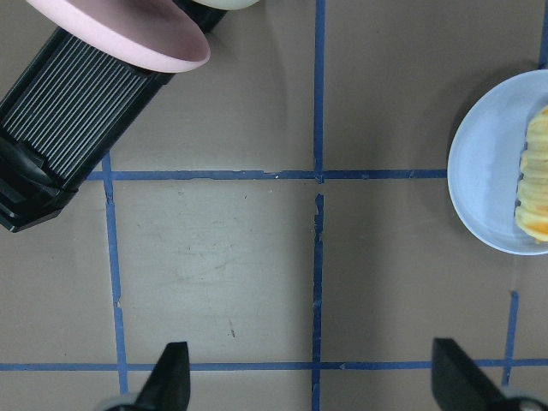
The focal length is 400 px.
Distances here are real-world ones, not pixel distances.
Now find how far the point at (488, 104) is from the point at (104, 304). around 49.4 cm
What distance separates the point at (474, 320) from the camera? around 48.6 cm
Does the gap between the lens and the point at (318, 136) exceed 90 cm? no
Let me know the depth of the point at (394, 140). around 44.5 cm
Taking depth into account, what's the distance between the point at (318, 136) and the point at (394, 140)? around 8.5 cm
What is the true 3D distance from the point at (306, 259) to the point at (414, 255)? around 12.9 cm
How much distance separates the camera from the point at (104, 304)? around 47.6 cm
